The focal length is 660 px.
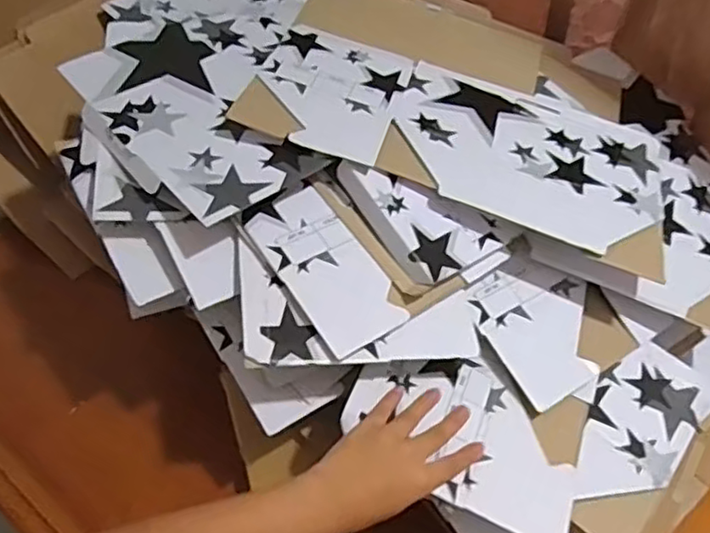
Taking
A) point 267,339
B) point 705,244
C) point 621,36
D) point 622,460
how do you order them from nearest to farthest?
point 267,339 → point 622,460 → point 705,244 → point 621,36

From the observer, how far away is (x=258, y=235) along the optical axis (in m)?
0.572

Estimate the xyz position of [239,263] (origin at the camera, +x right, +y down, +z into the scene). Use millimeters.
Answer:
(-101, -2, 565)

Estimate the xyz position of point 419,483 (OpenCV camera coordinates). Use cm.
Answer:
(4.8, 16.3, 49.6)

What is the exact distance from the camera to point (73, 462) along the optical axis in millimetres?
688

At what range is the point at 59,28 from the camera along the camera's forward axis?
2.836 feet

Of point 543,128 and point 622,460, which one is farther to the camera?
point 543,128

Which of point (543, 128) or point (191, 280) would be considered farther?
point (543, 128)

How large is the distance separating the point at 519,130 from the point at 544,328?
0.207 m

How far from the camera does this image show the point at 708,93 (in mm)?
784

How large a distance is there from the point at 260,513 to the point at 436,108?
1.397ft

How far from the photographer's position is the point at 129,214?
0.576 m

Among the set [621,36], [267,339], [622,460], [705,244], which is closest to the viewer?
[267,339]

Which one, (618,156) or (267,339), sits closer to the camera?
(267,339)

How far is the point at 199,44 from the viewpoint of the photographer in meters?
0.698

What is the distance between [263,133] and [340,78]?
115mm

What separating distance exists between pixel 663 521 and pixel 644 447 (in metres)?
0.085

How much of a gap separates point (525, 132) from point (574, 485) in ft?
1.127

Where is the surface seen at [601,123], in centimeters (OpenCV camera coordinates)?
(26.4, -15.3, 71.2)

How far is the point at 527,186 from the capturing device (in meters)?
0.624

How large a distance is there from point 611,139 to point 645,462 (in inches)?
12.88

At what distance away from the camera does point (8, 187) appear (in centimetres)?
90.6

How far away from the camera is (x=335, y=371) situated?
591mm
